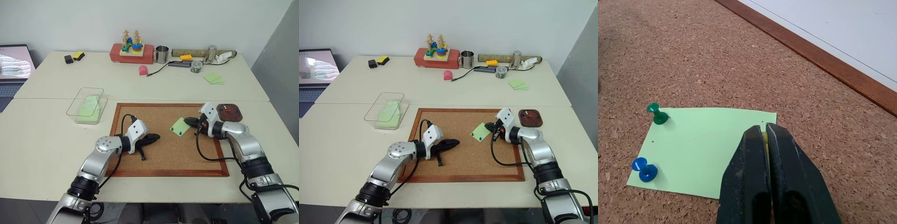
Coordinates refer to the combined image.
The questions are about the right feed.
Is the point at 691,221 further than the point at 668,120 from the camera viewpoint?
No

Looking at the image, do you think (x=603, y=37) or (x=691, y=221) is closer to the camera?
(x=691, y=221)

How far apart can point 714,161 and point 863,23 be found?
21.0 centimetres

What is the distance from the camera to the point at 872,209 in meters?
0.09

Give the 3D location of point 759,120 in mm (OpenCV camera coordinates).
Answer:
(7, 5, 122)

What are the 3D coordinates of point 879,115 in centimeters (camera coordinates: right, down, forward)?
(8.3, 0.2, 12.6)

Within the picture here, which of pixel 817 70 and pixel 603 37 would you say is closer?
pixel 817 70

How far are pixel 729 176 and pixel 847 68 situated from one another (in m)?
0.13

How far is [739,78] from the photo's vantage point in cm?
14.6

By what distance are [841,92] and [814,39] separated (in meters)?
0.07

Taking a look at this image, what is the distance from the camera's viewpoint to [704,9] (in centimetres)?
21.2

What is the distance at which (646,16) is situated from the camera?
0.20 metres

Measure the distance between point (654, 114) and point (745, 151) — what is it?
0.07 m

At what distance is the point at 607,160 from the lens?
0.11 meters

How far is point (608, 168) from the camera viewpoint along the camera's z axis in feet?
0.34

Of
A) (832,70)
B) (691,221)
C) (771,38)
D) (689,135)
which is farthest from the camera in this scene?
(771,38)

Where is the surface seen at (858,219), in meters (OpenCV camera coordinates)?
(0.050, 0.048, 0.090)

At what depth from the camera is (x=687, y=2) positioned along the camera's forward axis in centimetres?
22.3

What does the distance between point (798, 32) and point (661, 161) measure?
0.551 feet

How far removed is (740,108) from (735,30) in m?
0.10

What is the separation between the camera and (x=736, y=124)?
0.12m

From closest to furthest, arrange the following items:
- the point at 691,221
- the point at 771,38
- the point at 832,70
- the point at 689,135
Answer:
the point at 691,221, the point at 689,135, the point at 832,70, the point at 771,38

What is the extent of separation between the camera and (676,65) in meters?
0.15
